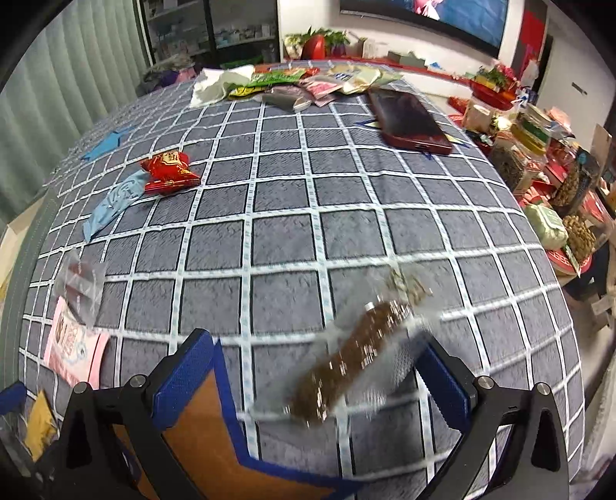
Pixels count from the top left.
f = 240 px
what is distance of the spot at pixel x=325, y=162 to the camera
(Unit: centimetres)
About 17.1 cm.

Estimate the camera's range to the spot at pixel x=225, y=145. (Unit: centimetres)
The camera is 18.7 cm from the spot at pixel x=225, y=145.

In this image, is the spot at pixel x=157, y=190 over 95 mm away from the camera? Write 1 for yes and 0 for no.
1

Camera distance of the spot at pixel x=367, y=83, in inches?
It's about 9.6 in away.

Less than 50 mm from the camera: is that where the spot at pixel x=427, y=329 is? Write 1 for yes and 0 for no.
0

